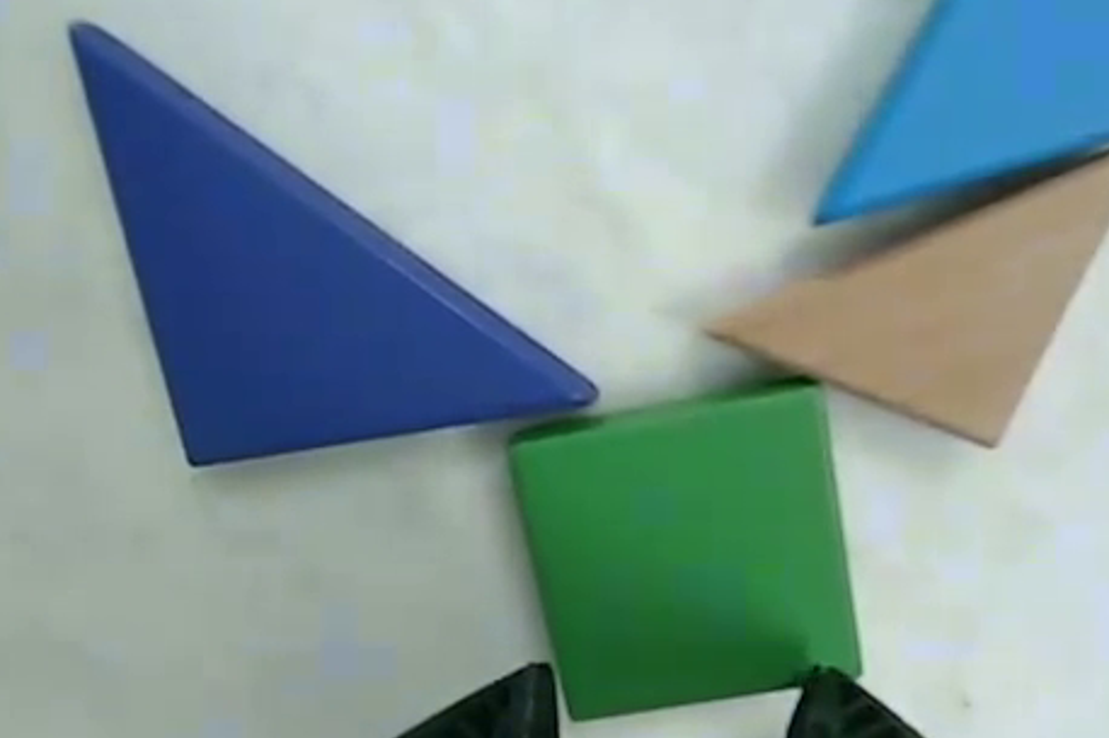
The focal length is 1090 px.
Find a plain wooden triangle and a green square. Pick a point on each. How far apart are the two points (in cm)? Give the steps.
Plain wooden triangle: pixel (945, 308), depth ≈ 11.3 cm
Green square: pixel (684, 545), depth ≈ 12.3 cm
Offset across the image ≈ 3.6 cm
Depth offset = 12.3 - 11.3 = 1.0 cm
Distance = √(offset across the image² + depth offset²) = √(3.6² + 1.0²) = 3.7 cm
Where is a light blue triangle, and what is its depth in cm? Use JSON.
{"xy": [1042, 66], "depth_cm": 10.4}
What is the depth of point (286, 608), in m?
0.14
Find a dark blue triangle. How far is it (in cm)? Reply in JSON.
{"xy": [289, 272], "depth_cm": 11.6}
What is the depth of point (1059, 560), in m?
0.13
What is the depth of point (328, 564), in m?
0.14
